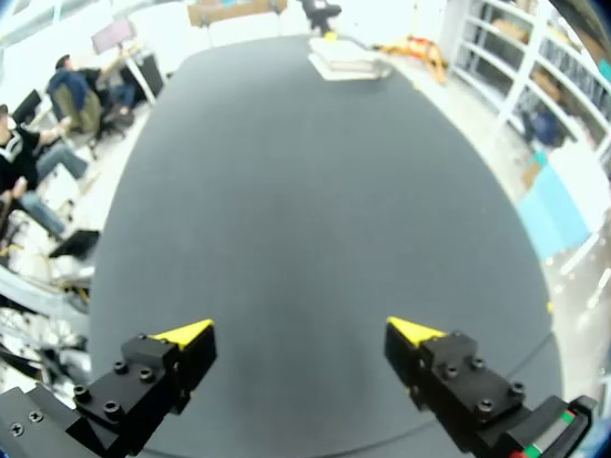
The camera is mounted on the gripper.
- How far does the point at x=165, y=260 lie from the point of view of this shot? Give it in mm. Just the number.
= 256
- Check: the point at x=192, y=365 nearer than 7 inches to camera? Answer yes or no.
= Yes.
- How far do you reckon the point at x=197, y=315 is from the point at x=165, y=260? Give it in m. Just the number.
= 0.086
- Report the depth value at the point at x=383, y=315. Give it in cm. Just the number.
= 22.6
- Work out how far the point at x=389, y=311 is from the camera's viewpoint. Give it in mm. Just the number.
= 228
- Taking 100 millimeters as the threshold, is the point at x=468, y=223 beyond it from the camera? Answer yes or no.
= Yes.
